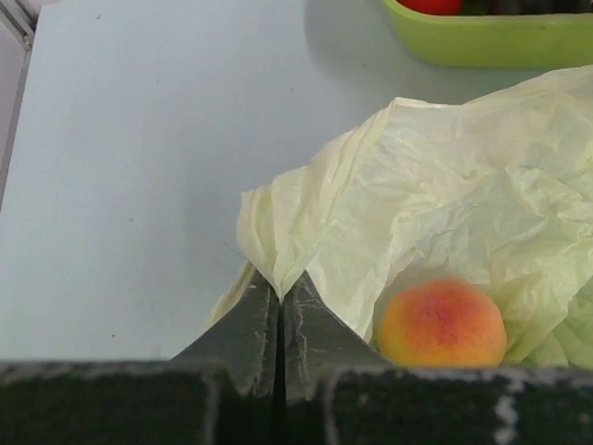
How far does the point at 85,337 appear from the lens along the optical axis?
0.430 m

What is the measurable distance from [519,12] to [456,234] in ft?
0.733

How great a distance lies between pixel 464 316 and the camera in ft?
1.019

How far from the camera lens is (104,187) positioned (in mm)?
496

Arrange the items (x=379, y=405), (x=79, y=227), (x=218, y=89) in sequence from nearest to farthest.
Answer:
(x=379, y=405)
(x=79, y=227)
(x=218, y=89)

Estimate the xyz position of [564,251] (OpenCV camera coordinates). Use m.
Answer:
(0.163, 0.018, 0.312)

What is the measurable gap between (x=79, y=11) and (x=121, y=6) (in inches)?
2.20

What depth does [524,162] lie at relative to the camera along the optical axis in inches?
12.26

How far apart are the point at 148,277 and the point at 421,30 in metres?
0.316

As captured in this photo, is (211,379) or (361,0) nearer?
(211,379)

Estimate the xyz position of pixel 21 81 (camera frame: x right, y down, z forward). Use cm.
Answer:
(-33.4, -17.2, 60.6)

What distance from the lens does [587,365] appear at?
329 millimetres

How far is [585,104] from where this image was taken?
287mm

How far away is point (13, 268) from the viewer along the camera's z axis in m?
0.474

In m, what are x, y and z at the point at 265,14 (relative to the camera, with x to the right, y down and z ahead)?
(-0.035, -0.231, 0.559)

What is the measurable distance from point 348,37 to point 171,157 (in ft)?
0.723

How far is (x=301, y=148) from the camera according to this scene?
474mm

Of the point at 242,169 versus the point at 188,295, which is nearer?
the point at 188,295

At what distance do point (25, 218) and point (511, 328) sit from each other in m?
0.446

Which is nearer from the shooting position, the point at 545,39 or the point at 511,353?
the point at 511,353

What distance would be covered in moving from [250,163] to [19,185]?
9.66 inches

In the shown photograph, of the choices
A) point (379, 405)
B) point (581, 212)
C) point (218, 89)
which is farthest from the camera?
point (218, 89)

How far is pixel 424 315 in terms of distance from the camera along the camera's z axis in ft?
1.031
